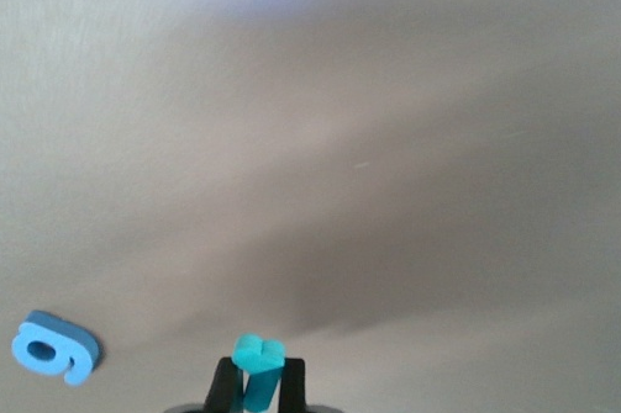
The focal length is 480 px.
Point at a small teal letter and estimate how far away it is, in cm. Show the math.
Location: (258, 365)
Opposite edges: (243, 408), (264, 339)
Size in the image = √((264 − 243)² + (408 − 339)²) = 72 px
Physical size ≈ 2.4 cm
Distance = focal length × physical size ÷ size in the image = 480 × 2.4 ÷ 72 = 16.0 cm
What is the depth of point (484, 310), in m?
0.198
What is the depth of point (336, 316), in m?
0.198
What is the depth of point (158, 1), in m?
0.150
